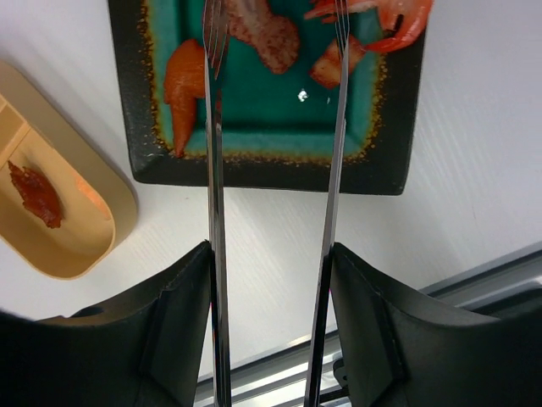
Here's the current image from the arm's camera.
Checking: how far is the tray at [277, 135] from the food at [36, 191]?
Roughly 21.4 centimetres.
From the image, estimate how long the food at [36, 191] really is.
Roughly 5.6 centimetres.
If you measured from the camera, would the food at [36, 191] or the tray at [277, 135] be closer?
The tray.
